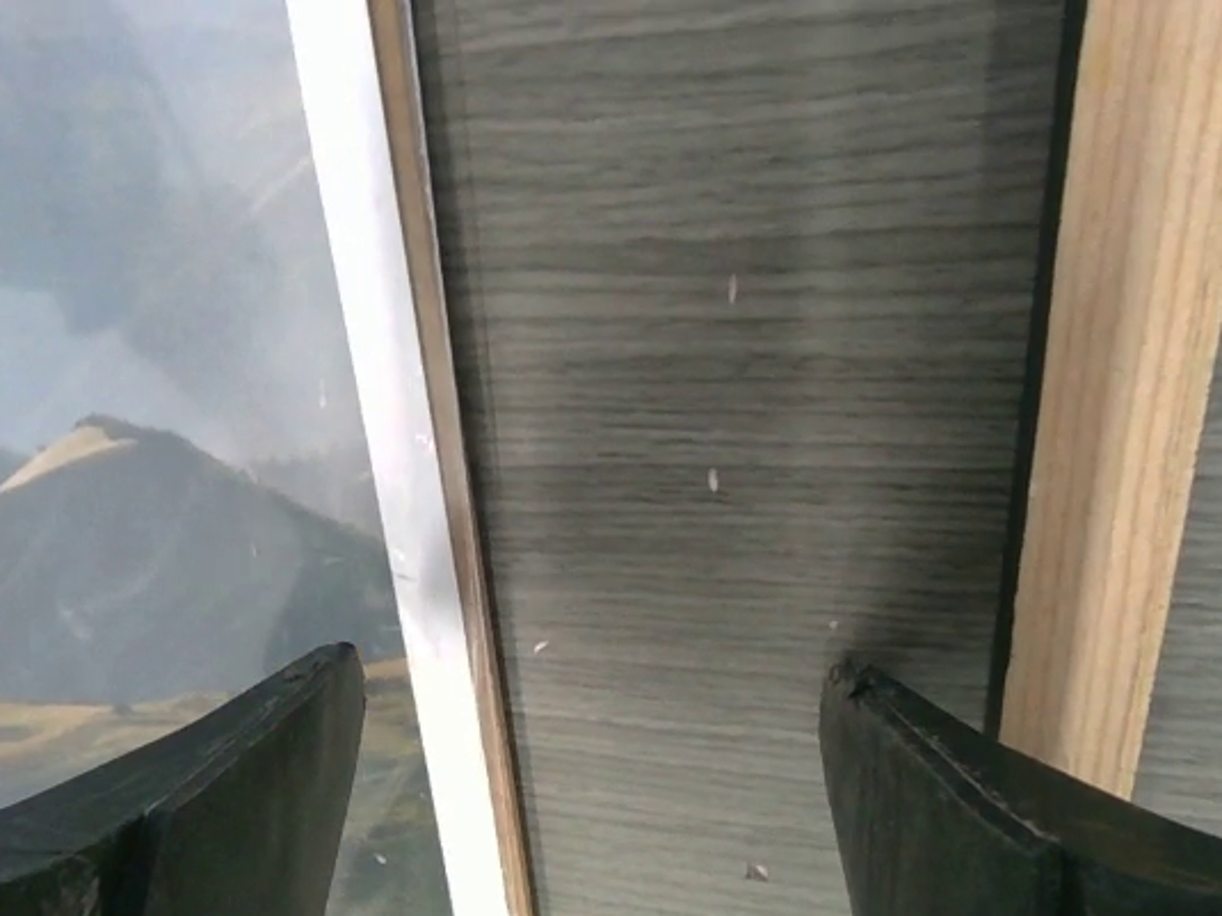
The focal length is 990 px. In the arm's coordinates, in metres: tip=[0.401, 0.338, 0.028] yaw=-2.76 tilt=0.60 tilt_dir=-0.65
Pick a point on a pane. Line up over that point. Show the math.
Pane: at (17, 531)
Spot straight below the gripper: (611, 648)
Offset right in the picture ≈ -0.117 m
Offset up in the picture ≈ 0.008 m
Picture right, in the arm's axes = (cos(yaw), sin(yaw)) = (cos(-2.76), sin(-2.76)) = (-0.928, -0.372)
Picture up, in the arm's axes = (-sin(yaw), cos(yaw)) = (0.372, -0.928)
Move = offset right · picture right + offset up · picture up = -0.117 · (-0.928, -0.372) + 0.008 · (0.372, -0.928) = (0.112, 0.036) m
Goal = tip + move = (0.401, 0.338) + (0.112, 0.036) = (0.513, 0.374) m
Length of the move = √(0.112² + 0.036²) = 0.118 m
Lined up already (within 0.02 m)? 0.118 ≥ 0.02, so no
